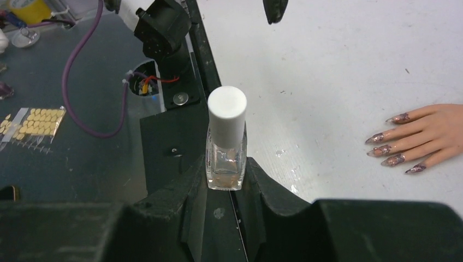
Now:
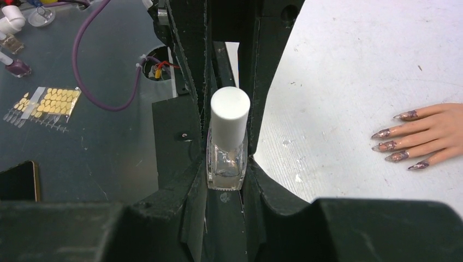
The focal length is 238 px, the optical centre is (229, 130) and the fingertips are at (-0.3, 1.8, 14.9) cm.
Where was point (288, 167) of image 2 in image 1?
[282, 178]
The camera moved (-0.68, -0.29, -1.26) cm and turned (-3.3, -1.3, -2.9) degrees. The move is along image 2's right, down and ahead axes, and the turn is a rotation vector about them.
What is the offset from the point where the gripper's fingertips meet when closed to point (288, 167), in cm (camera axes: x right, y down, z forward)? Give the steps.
Match in image 1: (282, 178)
Lens distortion: small
With the camera's turn undone = (282, 178) rotated by (3.3, 1.3, 2.9) degrees = (285, 167)
Disparity in x = 285 - 288 = -3 px, too small to triangulate
Estimated depth: about 39.3 cm
Right of the camera: about 9.6 cm
Down from the camera: about 6.2 cm
Offset = (right, down, depth) - fingertips = (9.6, 6.2, 39.3) - (-0.3, 1.8, 14.9) = (9.9, 4.4, 24.4) cm
Between the fingers? no
